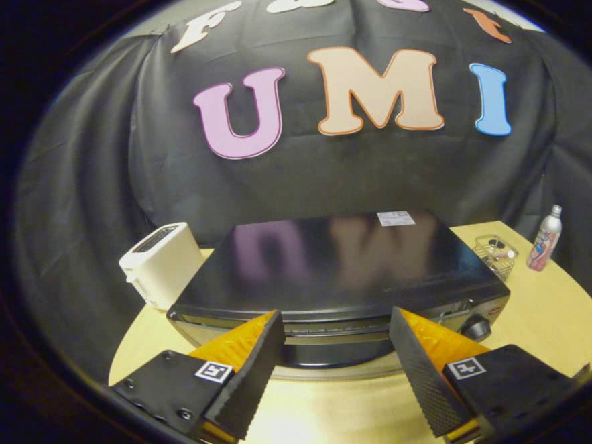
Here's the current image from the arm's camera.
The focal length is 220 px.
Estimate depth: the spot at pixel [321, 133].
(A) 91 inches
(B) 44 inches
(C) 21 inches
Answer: C
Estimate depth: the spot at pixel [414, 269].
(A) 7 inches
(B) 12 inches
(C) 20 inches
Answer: A
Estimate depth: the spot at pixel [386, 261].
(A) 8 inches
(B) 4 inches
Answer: A
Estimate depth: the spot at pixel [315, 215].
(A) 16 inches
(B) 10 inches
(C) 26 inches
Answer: C
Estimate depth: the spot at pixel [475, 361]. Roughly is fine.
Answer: 2 inches
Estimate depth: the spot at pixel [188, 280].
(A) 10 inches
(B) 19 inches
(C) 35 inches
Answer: B
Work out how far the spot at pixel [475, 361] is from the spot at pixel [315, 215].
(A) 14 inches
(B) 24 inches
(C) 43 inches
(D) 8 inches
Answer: B
